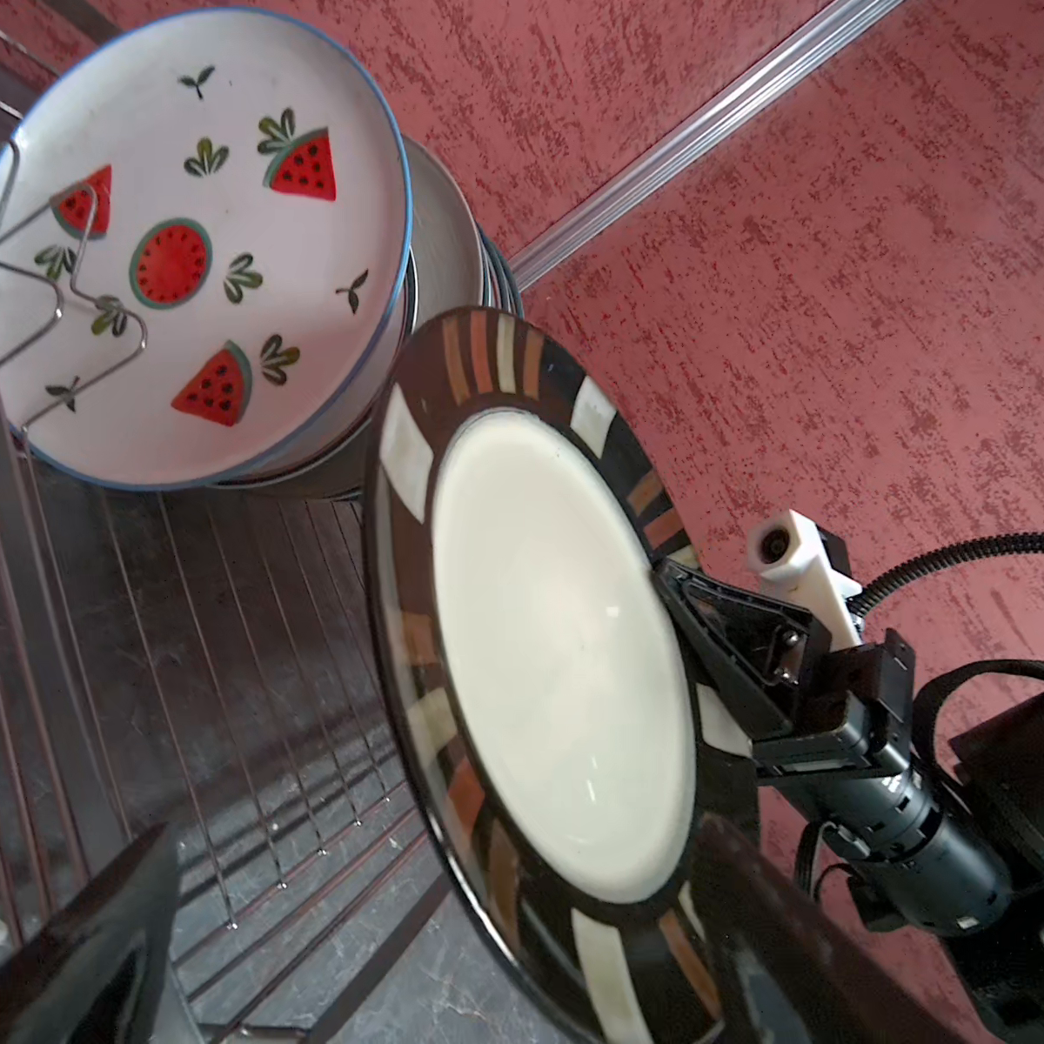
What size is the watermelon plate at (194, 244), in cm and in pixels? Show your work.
Actual size ≈ 4.2 cm
Edges: (149, 307), (192, 221)
Apparent size = √((192 - 149)² + (307 - 221)²) = 96 px
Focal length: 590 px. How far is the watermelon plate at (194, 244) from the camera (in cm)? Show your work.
Depth = focal length · actual size / apparent size = 590 · 4.2 / 96 = 25.8 cm
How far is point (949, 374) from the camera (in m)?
0.618
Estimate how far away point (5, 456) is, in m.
0.149
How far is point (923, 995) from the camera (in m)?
0.567
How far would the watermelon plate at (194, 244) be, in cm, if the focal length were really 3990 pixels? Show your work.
Depth = focal length · actual size / apparent size = 3990 · 4.2 / 96 = 174.6 cm
